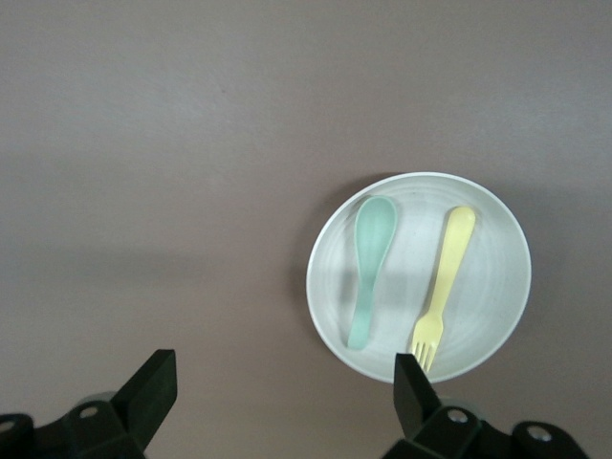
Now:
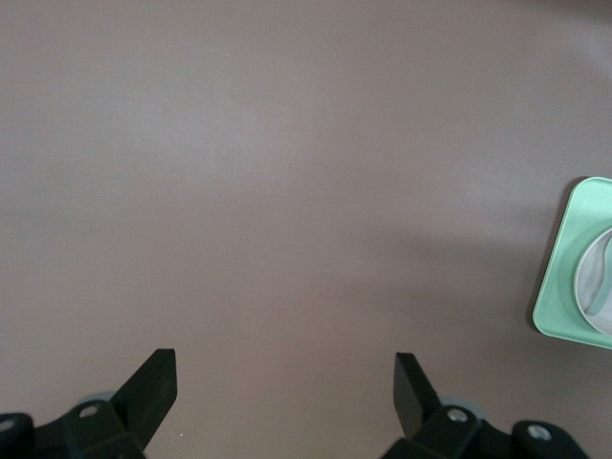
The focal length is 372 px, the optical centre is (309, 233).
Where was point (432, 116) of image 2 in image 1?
out of view
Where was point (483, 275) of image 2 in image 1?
[588, 243]
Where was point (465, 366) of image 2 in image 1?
[562, 394]
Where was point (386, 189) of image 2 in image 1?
[404, 109]
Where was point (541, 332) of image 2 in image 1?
out of view
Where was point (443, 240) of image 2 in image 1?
[513, 189]
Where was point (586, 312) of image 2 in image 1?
out of view
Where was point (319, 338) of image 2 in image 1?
[317, 376]
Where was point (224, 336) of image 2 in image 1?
hidden
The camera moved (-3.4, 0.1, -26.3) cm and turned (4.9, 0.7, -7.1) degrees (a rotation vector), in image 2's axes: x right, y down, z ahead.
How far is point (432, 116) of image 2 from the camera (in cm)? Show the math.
Same point in image 1: out of view, so can't triangulate
Estimated depth ≈ 57.8 cm
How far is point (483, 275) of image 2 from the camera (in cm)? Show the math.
Same point in image 1: (588, 243)
Lens distortion: small
Without the rotation = (588, 243) rotated by (-4.9, -0.7, 7.1) degrees = (578, 309)
Disparity in x = 578 - 483 = 95 px
Pixels from centre = 578 - 309 = 269 px
Depth = (focal length · move right - pixels from centre · move ahead) / disparity = (372 · (-3.4) - 269 · (-26.3)) / 95 = (-1264.8 - (-7074.7)) / 95 = 5809.9 / 95 = 61.2 cm
